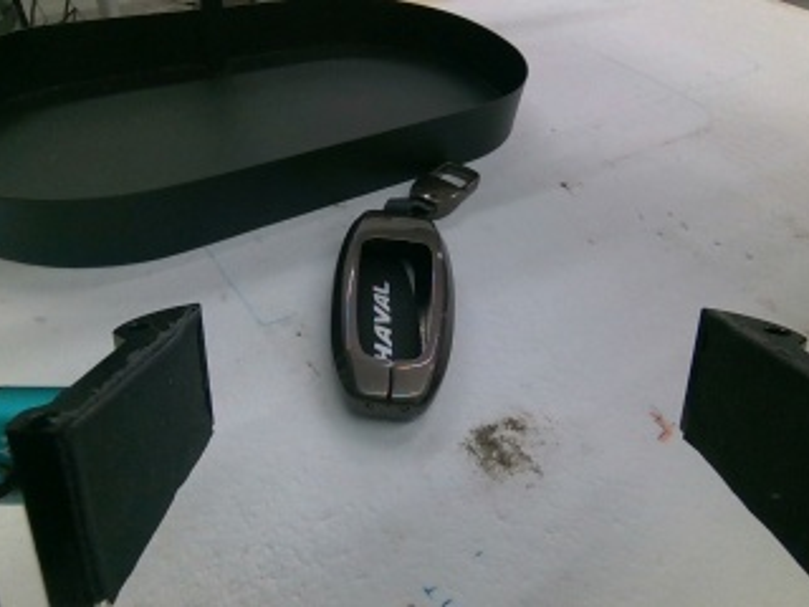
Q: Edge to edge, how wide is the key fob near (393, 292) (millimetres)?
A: 39 mm
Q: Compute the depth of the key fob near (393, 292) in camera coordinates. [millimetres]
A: 195 mm
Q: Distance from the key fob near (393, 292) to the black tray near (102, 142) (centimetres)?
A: 16.7 cm
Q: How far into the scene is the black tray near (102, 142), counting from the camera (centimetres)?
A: 25.7 cm
